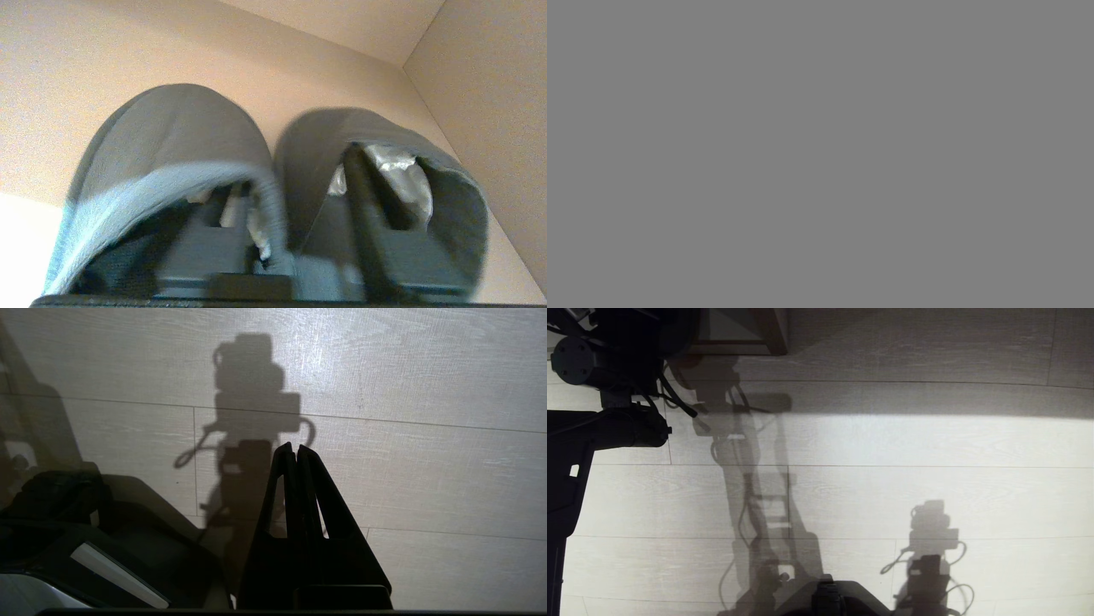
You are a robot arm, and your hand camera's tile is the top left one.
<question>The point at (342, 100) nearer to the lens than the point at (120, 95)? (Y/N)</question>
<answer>N.</answer>
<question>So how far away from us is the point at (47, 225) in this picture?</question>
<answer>142 millimetres.</answer>
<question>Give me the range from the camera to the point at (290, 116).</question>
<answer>295 millimetres.</answer>
